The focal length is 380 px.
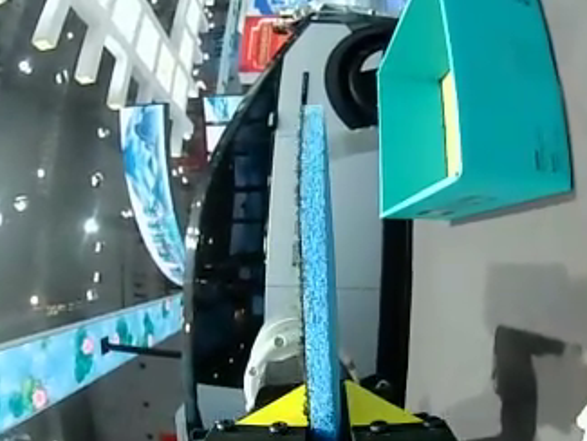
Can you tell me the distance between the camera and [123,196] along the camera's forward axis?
7.179 meters

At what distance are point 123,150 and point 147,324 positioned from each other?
3.508m

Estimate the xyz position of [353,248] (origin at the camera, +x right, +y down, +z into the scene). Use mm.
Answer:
(416, 194, 2659)

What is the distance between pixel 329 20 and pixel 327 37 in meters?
0.198

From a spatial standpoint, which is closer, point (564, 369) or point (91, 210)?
point (564, 369)

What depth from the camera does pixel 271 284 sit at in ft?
8.442

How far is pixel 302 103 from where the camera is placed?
2704 mm

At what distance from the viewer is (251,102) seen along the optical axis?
2728mm

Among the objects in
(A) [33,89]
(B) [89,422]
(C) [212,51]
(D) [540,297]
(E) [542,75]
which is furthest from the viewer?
(C) [212,51]

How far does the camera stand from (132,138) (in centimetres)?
684.0

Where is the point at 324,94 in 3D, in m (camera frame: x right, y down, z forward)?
(0.212, -0.924, 2.710)

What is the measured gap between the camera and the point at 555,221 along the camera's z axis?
35.6 centimetres

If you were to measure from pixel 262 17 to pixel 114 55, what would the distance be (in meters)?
3.030

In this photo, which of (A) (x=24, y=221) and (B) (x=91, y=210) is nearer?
(A) (x=24, y=221)

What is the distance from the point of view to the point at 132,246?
7291mm

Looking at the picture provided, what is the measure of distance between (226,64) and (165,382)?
6.242 m

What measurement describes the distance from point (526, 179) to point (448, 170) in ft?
1.219

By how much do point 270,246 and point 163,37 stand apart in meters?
6.618

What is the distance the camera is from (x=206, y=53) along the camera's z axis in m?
7.311

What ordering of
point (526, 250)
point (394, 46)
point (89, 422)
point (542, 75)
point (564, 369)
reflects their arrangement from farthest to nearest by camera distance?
1. point (89, 422)
2. point (394, 46)
3. point (526, 250)
4. point (542, 75)
5. point (564, 369)

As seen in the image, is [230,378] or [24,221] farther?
[24,221]

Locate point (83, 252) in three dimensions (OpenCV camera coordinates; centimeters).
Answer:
(-382.6, 50.7, 622.9)

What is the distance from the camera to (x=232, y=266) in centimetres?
268.5
